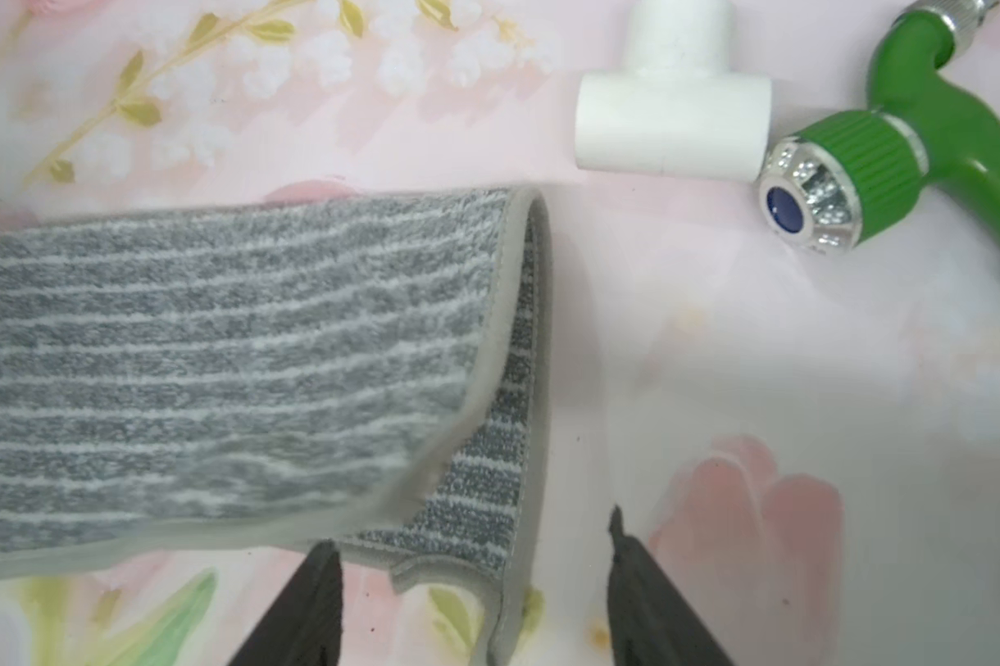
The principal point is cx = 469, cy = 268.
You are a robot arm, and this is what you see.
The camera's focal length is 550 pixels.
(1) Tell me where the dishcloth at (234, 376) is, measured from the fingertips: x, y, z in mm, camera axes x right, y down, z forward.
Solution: (-93, -8, 122)
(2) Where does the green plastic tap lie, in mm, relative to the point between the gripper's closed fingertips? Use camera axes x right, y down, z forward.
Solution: (107, -73, 63)
